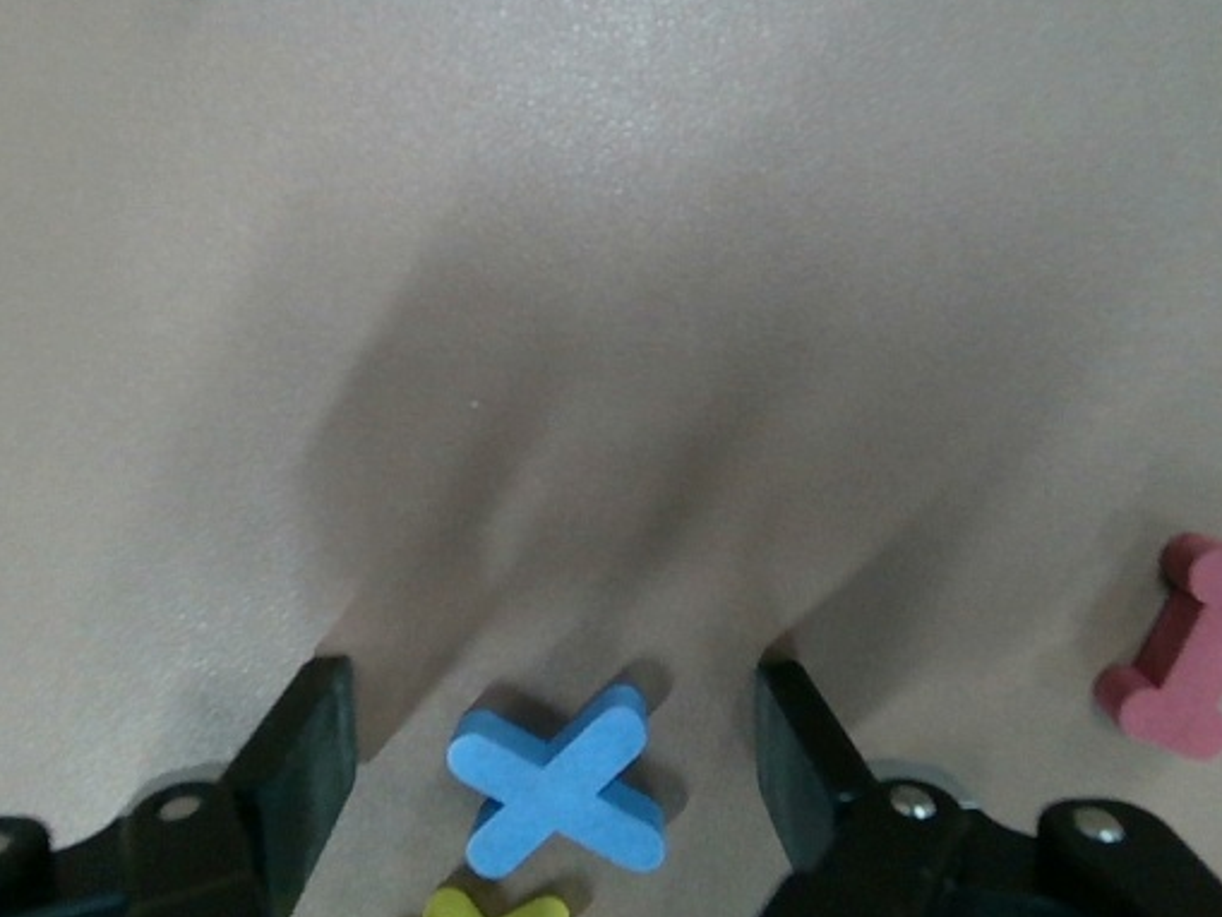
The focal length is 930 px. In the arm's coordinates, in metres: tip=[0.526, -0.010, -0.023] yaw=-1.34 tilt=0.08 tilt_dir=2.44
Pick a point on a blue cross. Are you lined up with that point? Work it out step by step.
Blue cross: at (550, 788)
Spot straight below the gripper: (555, 692)
Gap right in the picture ≈ 0.002 m
Gap up in the picture ≈ -0.004 m
Picture right, in the arm's axes = (cos(yaw), sin(yaw)) = (cos(-1.34), sin(-1.34)) = (0.229, -0.973)
Picture up, in the arm's axes = (-sin(yaw), cos(yaw)) = (0.973, 0.229)
Move = gap right · picture right + gap up · picture up = 0.002 · (0.229, -0.973) + (-0.004) · (0.973, 0.229) = (-0.003, -0.003) m
Goal = tip + move = (0.526, -0.010) + (-0.003, -0.003) = (0.523, -0.013) m
Distance to move = √((-0.003)² + (-0.003)²) = 0.004 m
Lined up (within 0.02 m)? 0.004 < 0.02, so yes
